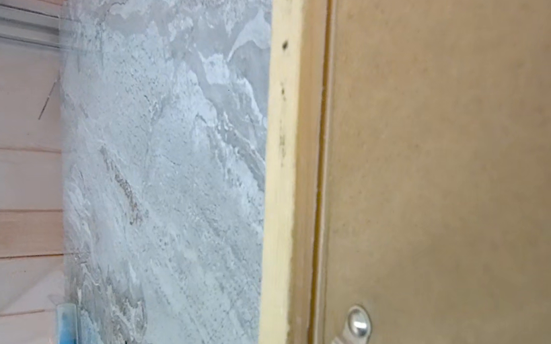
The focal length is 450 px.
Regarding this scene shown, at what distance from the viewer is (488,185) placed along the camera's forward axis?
0.239ft

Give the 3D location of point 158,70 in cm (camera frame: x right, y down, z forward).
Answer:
(-6.3, -5.1, 26.1)

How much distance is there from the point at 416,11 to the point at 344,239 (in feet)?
0.157

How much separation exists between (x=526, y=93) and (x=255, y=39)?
0.114 metres

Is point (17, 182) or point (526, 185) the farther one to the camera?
point (17, 182)

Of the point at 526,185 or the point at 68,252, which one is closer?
the point at 526,185

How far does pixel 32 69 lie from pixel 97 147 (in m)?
0.302

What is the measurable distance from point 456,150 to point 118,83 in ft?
0.960

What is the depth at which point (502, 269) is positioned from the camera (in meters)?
0.070

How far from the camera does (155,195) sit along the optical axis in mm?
261

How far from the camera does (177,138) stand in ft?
0.767

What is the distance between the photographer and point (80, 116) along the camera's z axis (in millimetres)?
454

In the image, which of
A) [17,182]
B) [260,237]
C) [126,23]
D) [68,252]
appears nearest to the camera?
[260,237]

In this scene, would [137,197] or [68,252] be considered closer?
[137,197]

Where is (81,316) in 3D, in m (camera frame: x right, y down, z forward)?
(-0.190, 0.136, 0.458)

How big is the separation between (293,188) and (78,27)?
16.54 inches

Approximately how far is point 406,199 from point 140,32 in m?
0.242

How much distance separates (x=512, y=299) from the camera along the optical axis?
0.222 feet

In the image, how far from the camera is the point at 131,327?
0.982 feet

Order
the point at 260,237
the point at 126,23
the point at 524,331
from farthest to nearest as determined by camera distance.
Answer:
the point at 126,23
the point at 260,237
the point at 524,331

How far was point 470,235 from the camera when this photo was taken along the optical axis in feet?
0.246

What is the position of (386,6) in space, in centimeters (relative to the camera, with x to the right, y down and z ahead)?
(2.3, -3.2, 9.5)

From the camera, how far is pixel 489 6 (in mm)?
74
